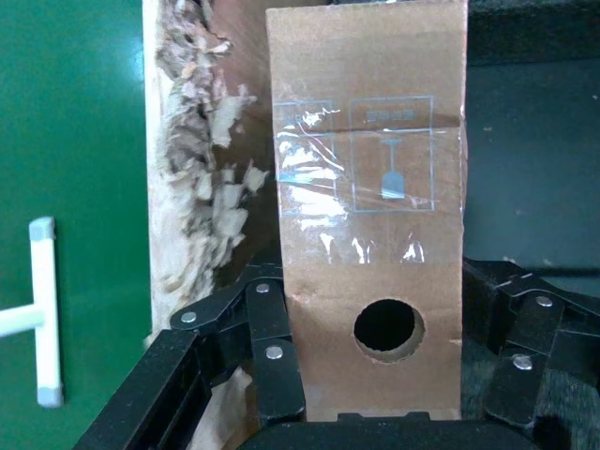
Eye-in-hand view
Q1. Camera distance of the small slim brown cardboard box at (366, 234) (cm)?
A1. 11.9

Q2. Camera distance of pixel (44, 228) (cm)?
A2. 39.6

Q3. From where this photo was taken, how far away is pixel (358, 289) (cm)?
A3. 12.2

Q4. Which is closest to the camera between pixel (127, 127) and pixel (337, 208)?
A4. pixel (337, 208)

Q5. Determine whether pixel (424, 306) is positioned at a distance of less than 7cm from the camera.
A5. No.

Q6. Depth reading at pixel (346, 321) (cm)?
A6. 12.3

